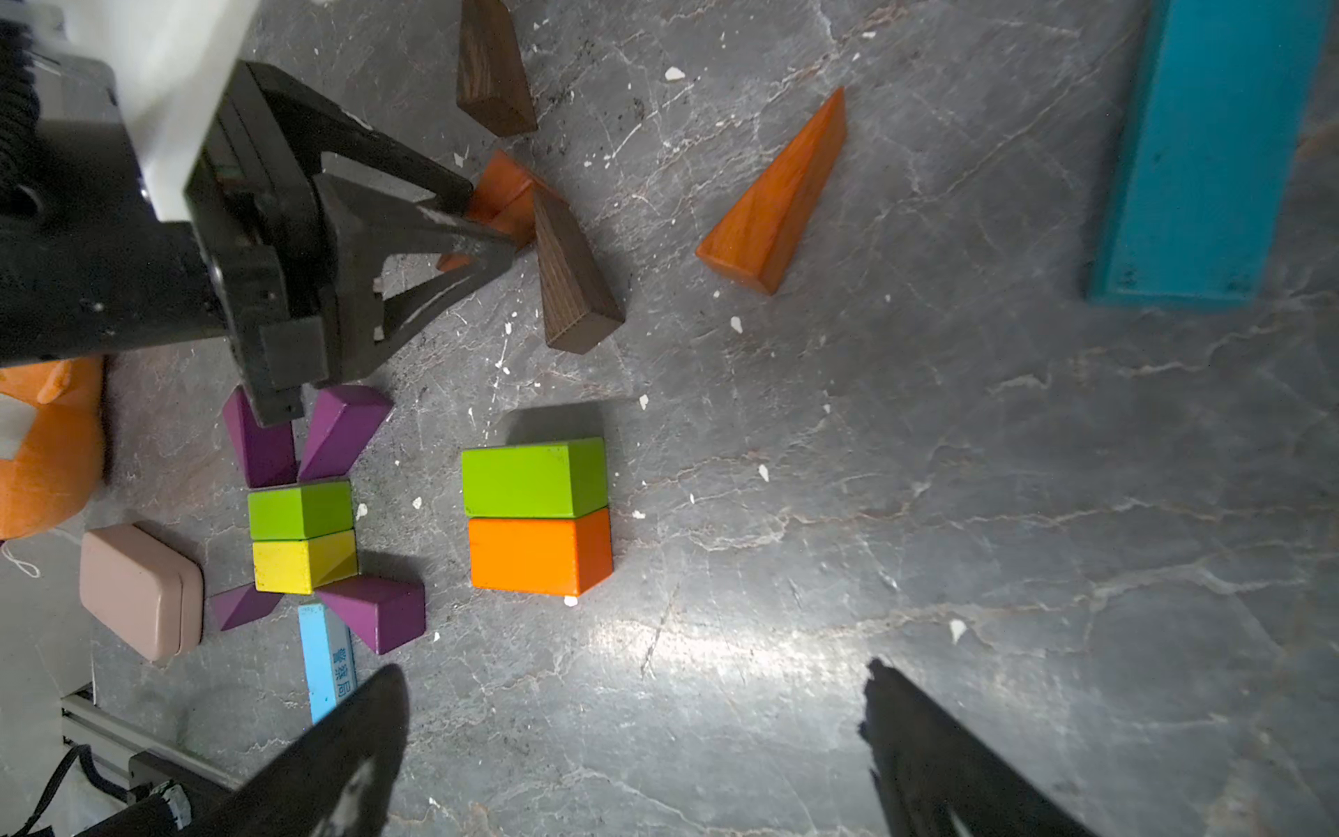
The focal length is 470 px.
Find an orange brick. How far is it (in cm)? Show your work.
Position in the image: (527, 556)
Edges: (470, 561), (611, 550)
Apparent span = √((611 − 470)² + (561 − 550)²) = 141 px
Physical span ≈ 6.4 cm
Depth = focal length × physical span / apparent span = 470 × 6.4 / 141 = 21.3 cm
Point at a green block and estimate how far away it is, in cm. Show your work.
Position in the image: (532, 480)
Edges: (463, 489), (605, 475)
Apparent span = √((605 − 463)² + (489 − 475)²) = 143 px
Physical span ≈ 6.5 cm
Depth = focal length × physical span / apparent span = 470 × 6.5 / 143 = 21.4 cm
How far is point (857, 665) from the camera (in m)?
0.173
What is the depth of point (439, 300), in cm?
18.8
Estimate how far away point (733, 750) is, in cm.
19.4
